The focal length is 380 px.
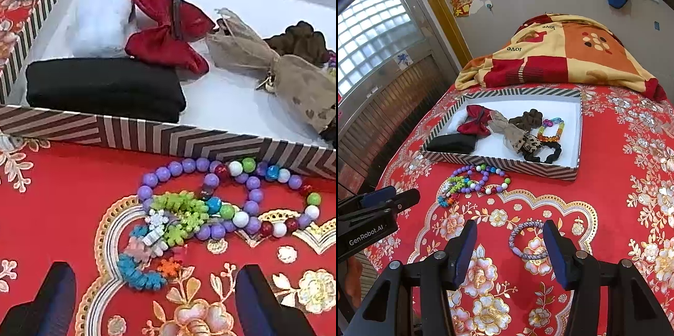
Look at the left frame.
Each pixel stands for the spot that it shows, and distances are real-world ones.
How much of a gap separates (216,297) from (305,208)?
0.086m

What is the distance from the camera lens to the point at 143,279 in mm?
208

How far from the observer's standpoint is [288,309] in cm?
9.3

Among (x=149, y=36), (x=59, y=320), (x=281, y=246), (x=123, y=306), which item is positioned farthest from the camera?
(x=149, y=36)

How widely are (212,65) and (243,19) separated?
77mm

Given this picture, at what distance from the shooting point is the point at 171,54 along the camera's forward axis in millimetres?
272

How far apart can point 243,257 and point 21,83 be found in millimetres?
205

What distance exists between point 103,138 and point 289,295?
0.506 ft

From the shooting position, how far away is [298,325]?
86 mm

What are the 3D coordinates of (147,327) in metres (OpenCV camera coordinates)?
(-0.011, 0.090, 0.203)

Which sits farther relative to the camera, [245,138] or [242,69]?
[242,69]

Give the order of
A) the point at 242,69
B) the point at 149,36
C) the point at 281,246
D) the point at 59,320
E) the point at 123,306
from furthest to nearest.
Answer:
the point at 242,69 > the point at 149,36 > the point at 281,246 > the point at 123,306 > the point at 59,320

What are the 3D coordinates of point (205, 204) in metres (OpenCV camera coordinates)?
(0.023, 0.022, 0.229)

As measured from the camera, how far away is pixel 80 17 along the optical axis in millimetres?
284

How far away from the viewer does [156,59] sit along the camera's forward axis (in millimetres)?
266

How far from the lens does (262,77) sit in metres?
0.302

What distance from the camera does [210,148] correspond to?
0.788ft

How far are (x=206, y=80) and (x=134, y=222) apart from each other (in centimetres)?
13.0

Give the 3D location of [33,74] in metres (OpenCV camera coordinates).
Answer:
(-0.092, -0.065, 0.247)

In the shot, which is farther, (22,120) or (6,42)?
(6,42)

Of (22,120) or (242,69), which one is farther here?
(242,69)

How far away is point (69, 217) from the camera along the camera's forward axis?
235mm

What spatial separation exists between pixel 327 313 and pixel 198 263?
0.285 feet
